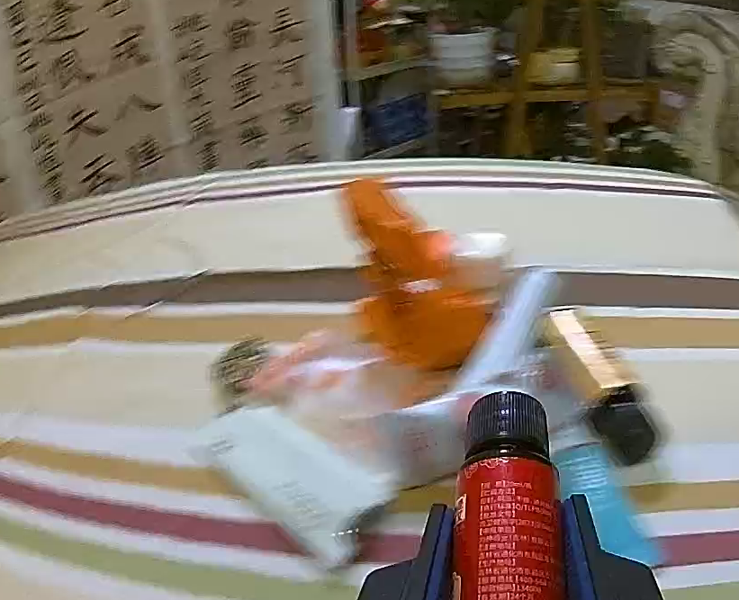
> Distance of the point at (x=584, y=206) relative to the point at (x=588, y=63)? I need it in centimetres.
100.4
> In this picture, how far from the camera is the point at (x=650, y=583)? I need it in centimetres.
7.6
> Nearer to camera: the point at (x=243, y=493), or the point at (x=146, y=67)?
point at (x=243, y=493)
